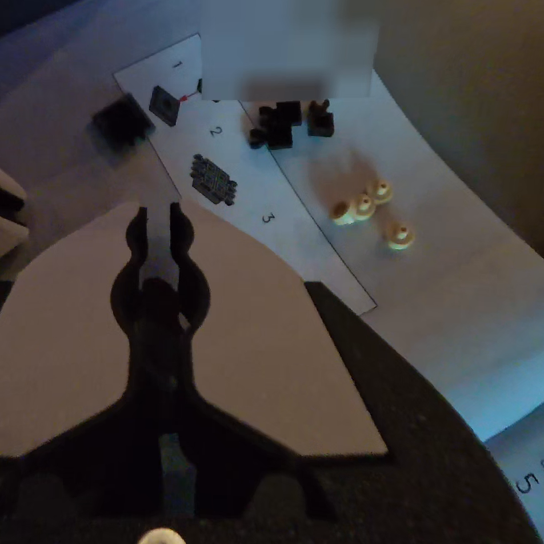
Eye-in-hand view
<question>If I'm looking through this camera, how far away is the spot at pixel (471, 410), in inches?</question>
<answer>It's roughly 5.9 inches from the lens.</answer>
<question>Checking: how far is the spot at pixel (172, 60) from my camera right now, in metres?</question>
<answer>The depth is 0.156 metres.</answer>
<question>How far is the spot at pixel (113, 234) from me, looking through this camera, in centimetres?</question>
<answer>Around 10.2 centimetres.</answer>
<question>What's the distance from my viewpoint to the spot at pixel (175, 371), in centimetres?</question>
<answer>About 14.0 centimetres.</answer>
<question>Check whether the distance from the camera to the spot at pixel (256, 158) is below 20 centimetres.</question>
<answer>Yes</answer>
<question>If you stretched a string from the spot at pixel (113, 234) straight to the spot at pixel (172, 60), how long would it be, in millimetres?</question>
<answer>Roughly 86 millimetres in a straight line.</answer>
